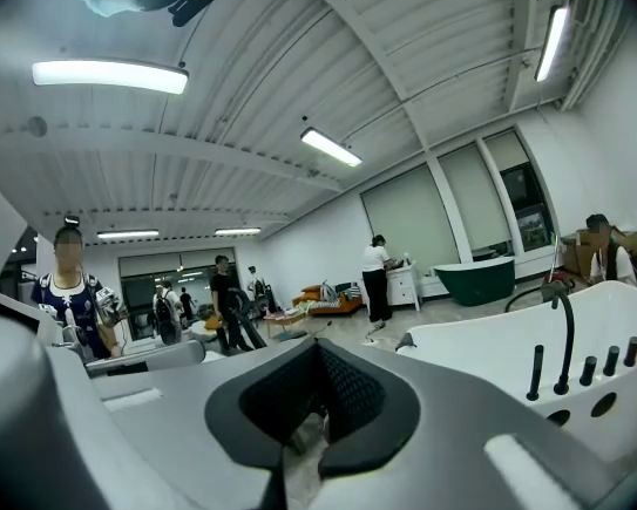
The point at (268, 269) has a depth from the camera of 18.8 ft.
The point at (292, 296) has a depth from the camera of 17.0 ft.
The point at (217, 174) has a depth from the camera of 7.3 ft.
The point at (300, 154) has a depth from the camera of 7.8 ft.
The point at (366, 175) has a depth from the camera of 10.6 ft.
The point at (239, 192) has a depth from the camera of 9.7 ft.
